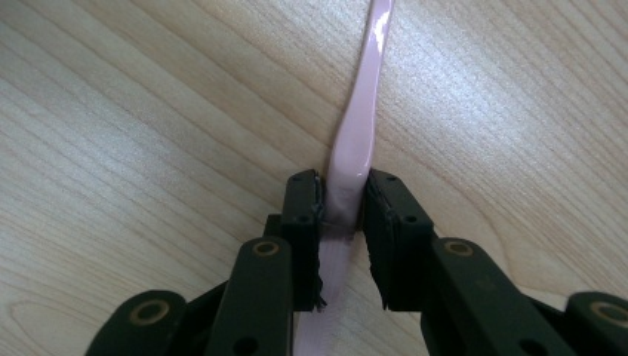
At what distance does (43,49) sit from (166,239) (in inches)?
2.76

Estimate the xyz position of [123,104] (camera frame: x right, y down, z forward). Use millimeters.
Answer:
(-60, -23, 102)

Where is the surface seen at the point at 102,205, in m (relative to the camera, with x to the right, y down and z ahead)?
(-0.073, 0.010, 0.111)

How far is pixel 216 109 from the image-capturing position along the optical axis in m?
0.10

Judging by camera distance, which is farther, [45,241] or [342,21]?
[45,241]

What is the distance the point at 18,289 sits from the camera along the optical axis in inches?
4.77

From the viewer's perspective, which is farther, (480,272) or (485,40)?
(485,40)

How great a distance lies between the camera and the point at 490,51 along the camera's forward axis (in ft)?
0.32

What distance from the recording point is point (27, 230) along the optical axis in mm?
114

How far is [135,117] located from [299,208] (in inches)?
2.61

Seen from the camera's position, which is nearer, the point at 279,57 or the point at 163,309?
the point at 163,309

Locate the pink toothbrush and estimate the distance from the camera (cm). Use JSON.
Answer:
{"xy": [354, 140], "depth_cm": 9.3}

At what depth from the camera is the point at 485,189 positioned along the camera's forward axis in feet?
0.35

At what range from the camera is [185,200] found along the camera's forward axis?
110 millimetres

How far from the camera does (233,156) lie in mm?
106

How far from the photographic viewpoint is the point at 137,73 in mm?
99

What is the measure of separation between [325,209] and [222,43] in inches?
2.29

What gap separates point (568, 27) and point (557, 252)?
75 mm
